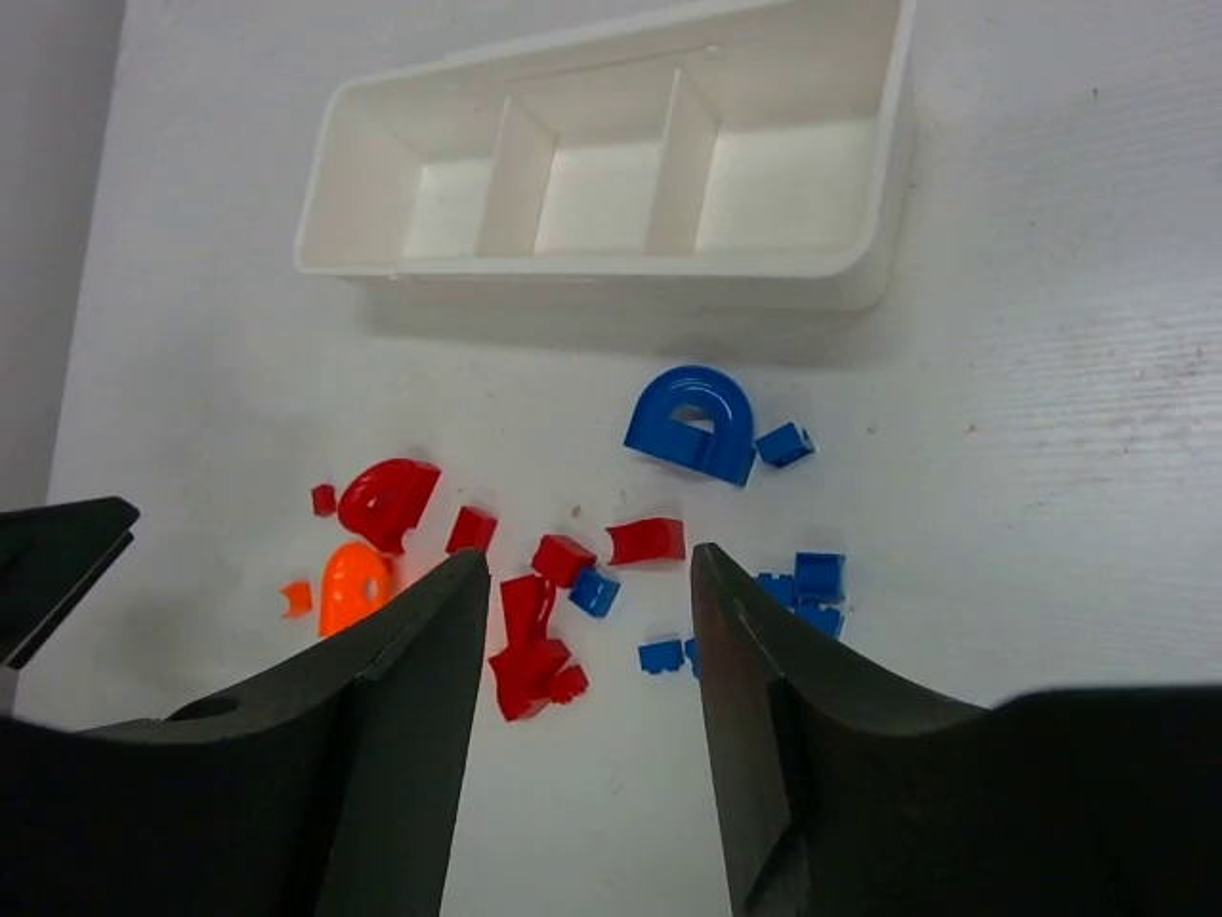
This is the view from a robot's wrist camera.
(1) The blue arch is the goal: which vertical direction on screen gets the white three-compartment tray at (707, 153) there?
Solution: Down.
(2) Is the blue arch too wide to be grasped by fingers that can open only to 3 centimeters? Write 1 for yes and 0 for no.
Solution: 1
(3) To land on the small blue brick at (787, 444), should the white three-compartment tray at (707, 153) move up or down on screen?
Solution: Down.
